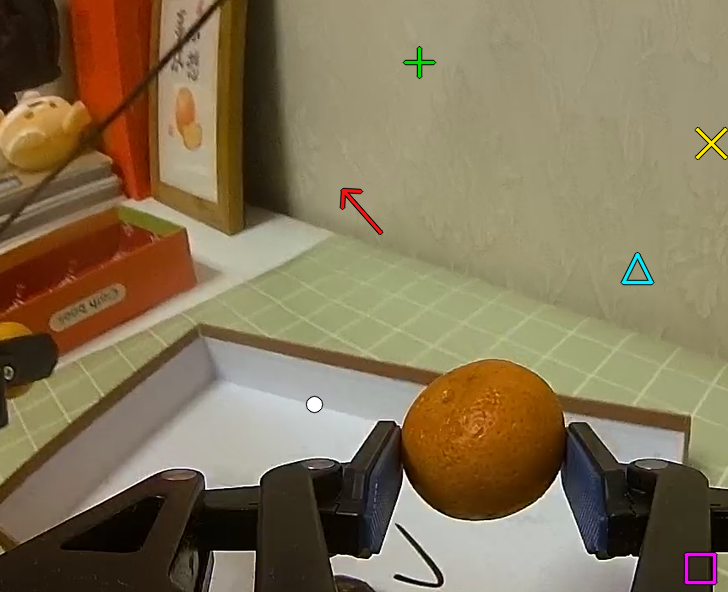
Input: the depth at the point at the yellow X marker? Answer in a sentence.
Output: It's about 367 mm away.
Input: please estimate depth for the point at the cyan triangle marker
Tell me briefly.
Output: Close to 449 mm.
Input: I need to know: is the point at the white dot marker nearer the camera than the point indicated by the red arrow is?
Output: yes
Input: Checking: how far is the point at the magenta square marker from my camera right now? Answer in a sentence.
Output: It's 61 mm away.
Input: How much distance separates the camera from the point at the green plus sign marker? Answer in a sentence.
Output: I'd say 537 mm.
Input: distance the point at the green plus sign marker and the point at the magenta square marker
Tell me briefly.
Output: 533 mm or so.
